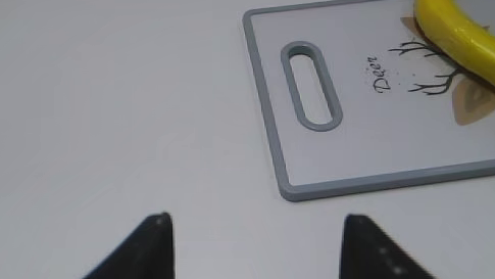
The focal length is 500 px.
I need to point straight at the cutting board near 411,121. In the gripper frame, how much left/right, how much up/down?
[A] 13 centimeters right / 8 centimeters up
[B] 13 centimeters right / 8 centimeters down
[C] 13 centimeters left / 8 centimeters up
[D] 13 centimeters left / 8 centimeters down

B

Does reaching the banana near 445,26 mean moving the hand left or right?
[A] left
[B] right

B

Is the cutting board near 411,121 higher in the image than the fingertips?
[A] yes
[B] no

A

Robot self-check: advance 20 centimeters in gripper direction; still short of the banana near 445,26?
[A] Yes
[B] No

A

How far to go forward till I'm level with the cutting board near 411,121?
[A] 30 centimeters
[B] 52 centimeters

A

